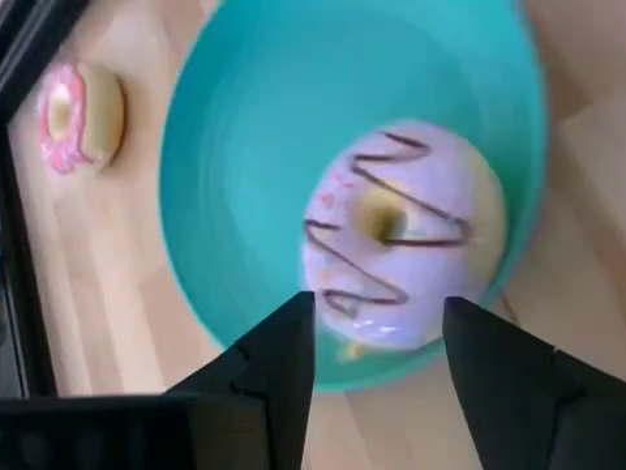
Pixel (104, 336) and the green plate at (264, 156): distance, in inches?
about 7.6in

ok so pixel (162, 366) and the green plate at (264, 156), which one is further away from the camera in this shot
pixel (162, 366)

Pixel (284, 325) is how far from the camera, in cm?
about 8.4cm

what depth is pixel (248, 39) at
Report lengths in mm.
about 222mm

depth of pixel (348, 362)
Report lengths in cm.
about 17.0cm

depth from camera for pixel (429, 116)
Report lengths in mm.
about 170mm

